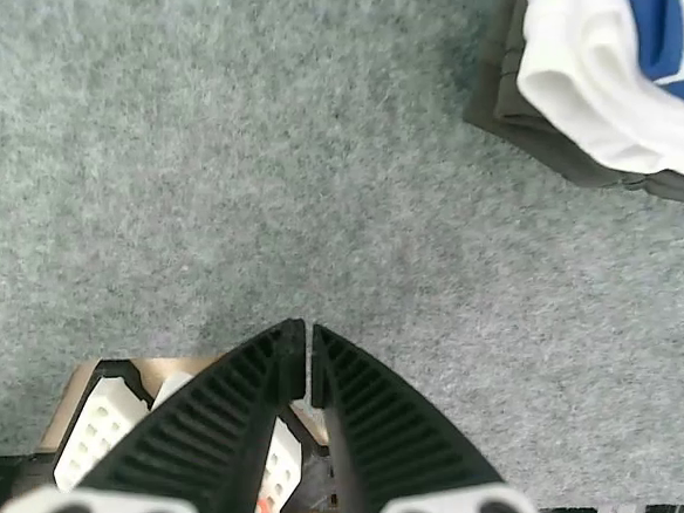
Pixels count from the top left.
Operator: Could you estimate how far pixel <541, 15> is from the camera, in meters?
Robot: About 0.143 meters.
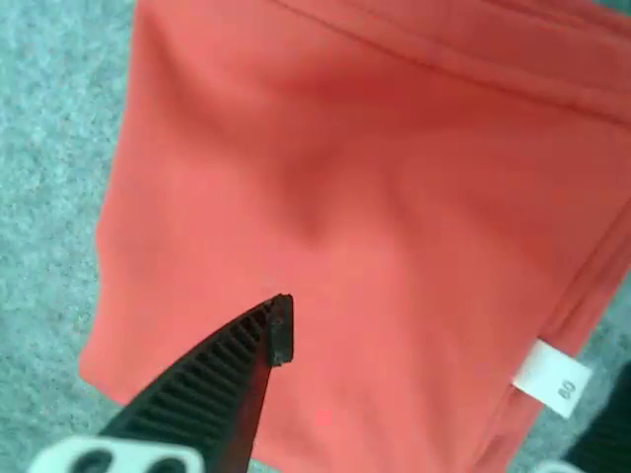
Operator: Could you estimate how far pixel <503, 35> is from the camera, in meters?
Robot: About 0.131 meters.
